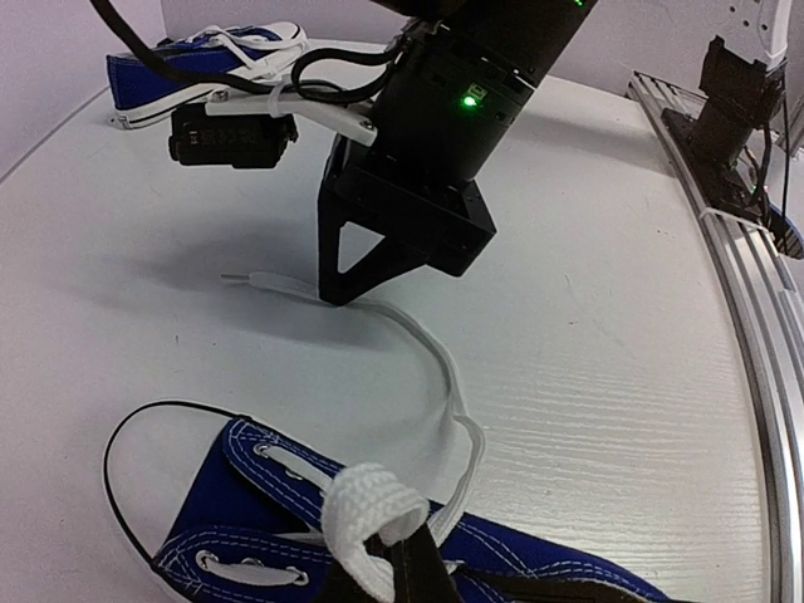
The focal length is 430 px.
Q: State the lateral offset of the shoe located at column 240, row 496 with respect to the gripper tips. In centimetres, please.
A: That's 5.6 centimeters left.
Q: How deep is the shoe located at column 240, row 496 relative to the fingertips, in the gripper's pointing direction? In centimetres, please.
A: Around 3.0 centimeters to go.
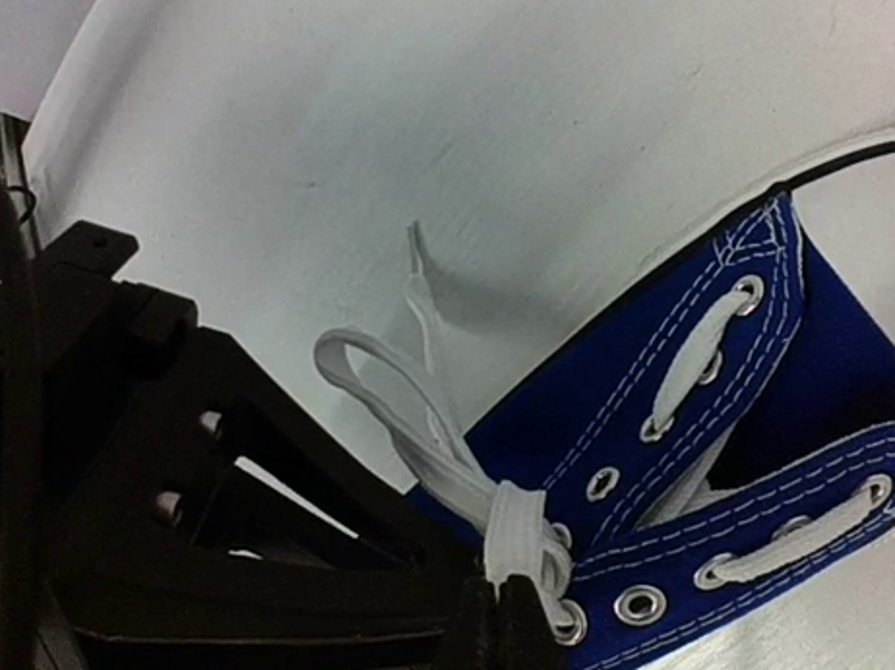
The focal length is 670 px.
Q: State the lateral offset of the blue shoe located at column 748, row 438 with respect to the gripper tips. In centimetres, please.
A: That's 4.8 centimeters right.
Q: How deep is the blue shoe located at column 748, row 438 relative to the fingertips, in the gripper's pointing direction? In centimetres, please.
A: Around 3.6 centimeters to go.
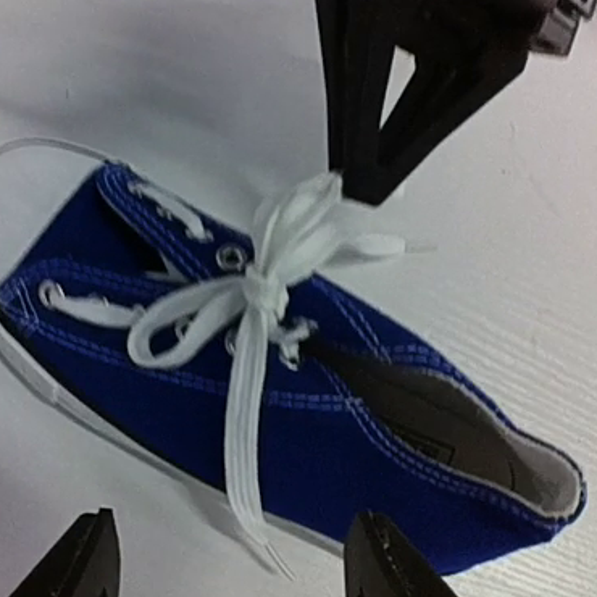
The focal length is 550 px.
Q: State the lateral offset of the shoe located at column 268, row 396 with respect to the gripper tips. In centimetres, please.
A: That's 0.9 centimeters right.
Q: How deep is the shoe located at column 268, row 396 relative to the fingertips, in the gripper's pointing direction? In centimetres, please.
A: Around 7.2 centimeters to go.
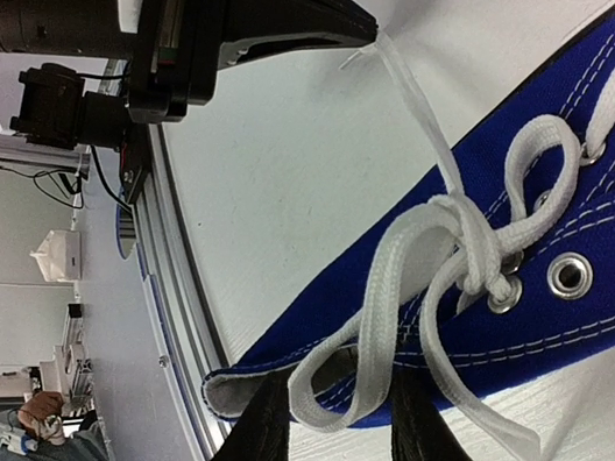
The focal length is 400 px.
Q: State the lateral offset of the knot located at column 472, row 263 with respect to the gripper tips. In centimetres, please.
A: That's 2.8 centimeters right.
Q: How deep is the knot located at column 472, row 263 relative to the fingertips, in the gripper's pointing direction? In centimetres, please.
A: Around 0.8 centimeters to go.
